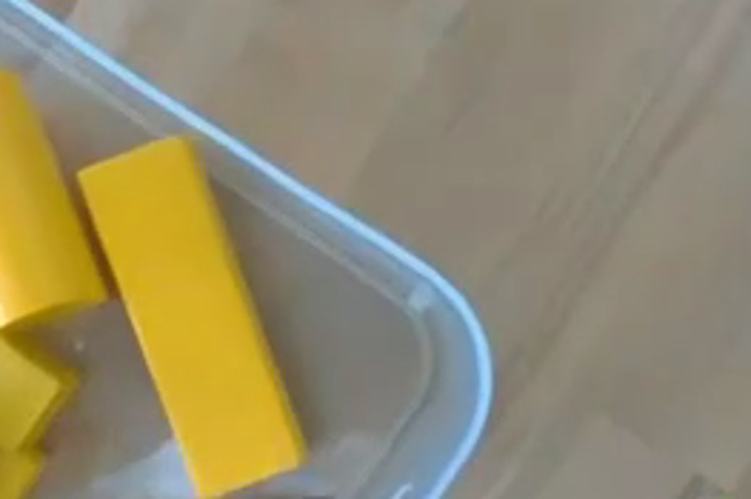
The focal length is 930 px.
Prompt: What gripper opening do I need for the yellow block located at column 149, row 206?
Response: 2.9 cm

